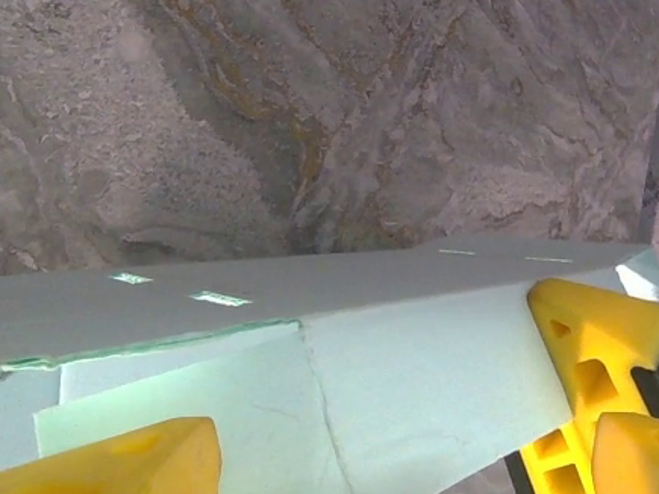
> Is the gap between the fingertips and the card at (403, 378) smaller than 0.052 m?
yes
